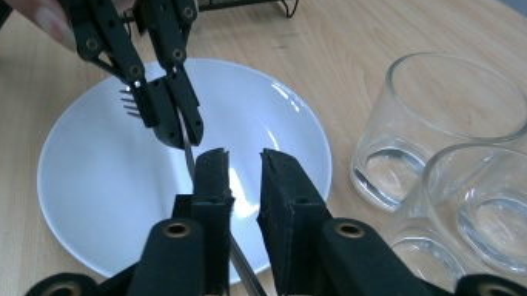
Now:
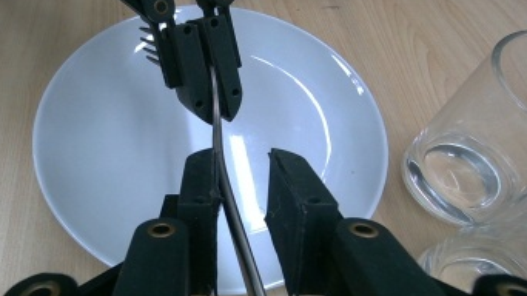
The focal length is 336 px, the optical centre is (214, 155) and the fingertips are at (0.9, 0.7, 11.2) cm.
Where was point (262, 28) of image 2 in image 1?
[220, 72]
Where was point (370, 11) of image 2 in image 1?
[313, 47]
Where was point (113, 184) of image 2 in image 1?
[110, 214]
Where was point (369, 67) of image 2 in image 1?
[315, 92]
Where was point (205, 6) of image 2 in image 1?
[166, 67]
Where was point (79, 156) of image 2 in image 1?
[78, 194]
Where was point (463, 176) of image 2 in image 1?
[401, 173]
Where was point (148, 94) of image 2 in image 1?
[132, 138]
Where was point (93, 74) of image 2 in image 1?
[84, 127]
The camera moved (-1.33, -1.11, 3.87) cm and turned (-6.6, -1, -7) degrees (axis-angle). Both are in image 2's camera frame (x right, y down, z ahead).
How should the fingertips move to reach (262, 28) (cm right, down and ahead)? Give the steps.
In image 1: (220, 72)
Lens distortion: small
Without the rotation = (220, 72) rotated by (6.6, 1, 7) degrees = (239, 31)
Parallax in x = 239 − 262 = -23 px
Pixels from centre = 239 − 214 = 25 px
Depth = (focal length × move right − pixels from centre × move ahead) ÷ parallax = (336 × (-1.33) − 25 × 3.87) ÷ (-23) = (-446.88 − 96.75) ÷ (-23) = -543.63 ÷ (-23) = 23.6 cm
Right of the camera = (x − centre x) × depth ÷ focal length = (262 − 214) × 23.6 ÷ 336 = 3.4 cm
Down from the camera = (y − centre y) × depth ÷ focal length = (28 − 155) × 23.6 ÷ 336 = -8.9 cm
From the fingertips = (right, down, depth) − fingertips = (3.4, -8.9, 23.6) − (0.9, 0.7, 11.2) = (2.5, -9.6, 12.4) cm
Between the fingers? no
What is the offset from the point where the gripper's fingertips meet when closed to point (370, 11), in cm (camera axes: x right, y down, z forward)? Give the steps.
In image 1: (313, 47)
Lens distortion: small
Without the rotation = (313, 47) rotated by (6.6, 1, 7) degrees = (339, 16)
Parallax in x = 339 − 370 = -31 px
Pixels from centre = 339 − 214 = 125 px
Depth = (focal length × move right − pixels from centre × move ahead) ÷ parallax = (336 × (-1.33) − 125 × 3.87) ÷ (-31) = (-446.88 − 483.75) ÷ (-31) = -930.63 ÷ (-31) = 30.0 cm
Right of the camera ≈ 14.1 cm
Down from the camera ≈ -13.0 cm
From the fingertips = (right, down, depth) − fingertips = (14.1, -13.0, 30.0) − (0.9, 0.7, 11.2) = (13.2, -13.7, 18.8) cm
Between the fingers? no
